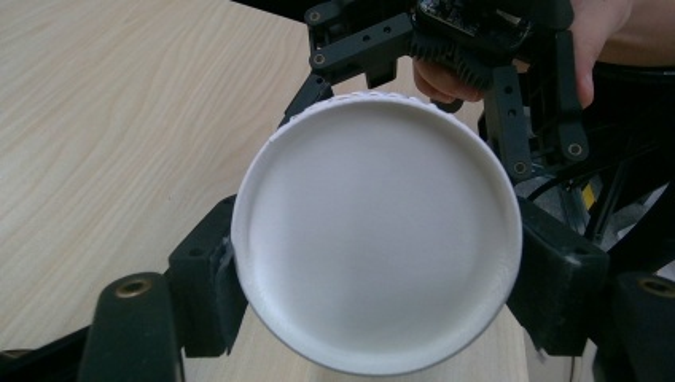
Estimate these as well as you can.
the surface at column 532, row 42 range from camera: 5.7 inches
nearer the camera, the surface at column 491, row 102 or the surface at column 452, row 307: the surface at column 452, row 307
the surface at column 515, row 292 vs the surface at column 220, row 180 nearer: the surface at column 515, row 292
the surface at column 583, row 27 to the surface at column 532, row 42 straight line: 1.0 inches
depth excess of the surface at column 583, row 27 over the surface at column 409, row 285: 2.8 inches
